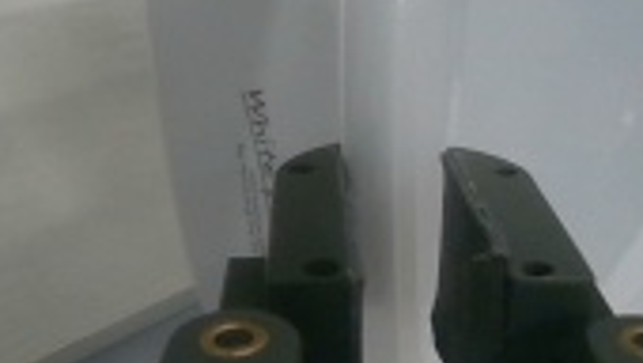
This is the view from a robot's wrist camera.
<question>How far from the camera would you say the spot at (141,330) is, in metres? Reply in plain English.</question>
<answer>Relative to the camera, the spot at (141,330) sits at a depth of 0.19 m.</answer>
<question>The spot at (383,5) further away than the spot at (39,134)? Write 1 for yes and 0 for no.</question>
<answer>0</answer>
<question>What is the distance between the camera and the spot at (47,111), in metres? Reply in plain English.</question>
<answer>Along the camera's viewing axis, the spot at (47,111) is 0.22 m out.</answer>
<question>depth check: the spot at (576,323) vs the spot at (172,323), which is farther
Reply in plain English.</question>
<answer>Of the spot at (576,323) and the spot at (172,323), the more remote from the camera is the spot at (172,323).</answer>
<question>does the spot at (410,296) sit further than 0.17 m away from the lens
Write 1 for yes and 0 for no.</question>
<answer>0</answer>
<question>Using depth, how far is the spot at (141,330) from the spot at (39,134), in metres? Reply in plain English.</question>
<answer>The spot at (141,330) and the spot at (39,134) sit about 0.06 m from each other.</answer>
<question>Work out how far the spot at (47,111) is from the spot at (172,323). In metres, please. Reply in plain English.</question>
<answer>The distance separating the spot at (47,111) and the spot at (172,323) is roughly 0.07 m.</answer>
